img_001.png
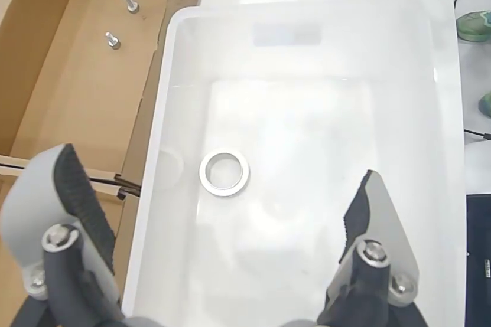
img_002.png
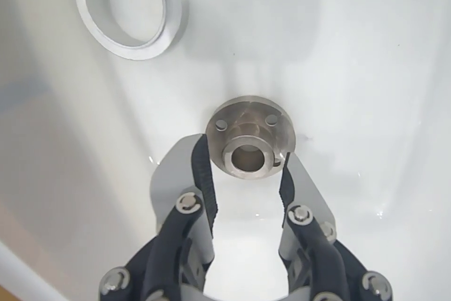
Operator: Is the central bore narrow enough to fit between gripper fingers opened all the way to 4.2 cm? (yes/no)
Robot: yes
